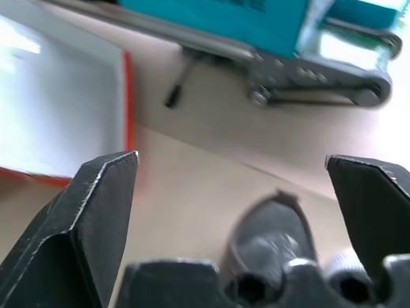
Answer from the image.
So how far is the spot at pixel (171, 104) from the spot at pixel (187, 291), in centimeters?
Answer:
About 26 centimeters.
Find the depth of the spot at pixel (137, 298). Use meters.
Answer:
About 0.05 meters.
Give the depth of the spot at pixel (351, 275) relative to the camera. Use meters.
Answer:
About 0.05 meters.
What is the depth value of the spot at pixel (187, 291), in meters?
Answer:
About 0.05 meters.
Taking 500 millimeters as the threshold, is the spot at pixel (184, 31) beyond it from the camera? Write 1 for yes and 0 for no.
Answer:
0
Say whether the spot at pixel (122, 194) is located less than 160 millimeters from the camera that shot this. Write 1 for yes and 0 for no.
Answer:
1
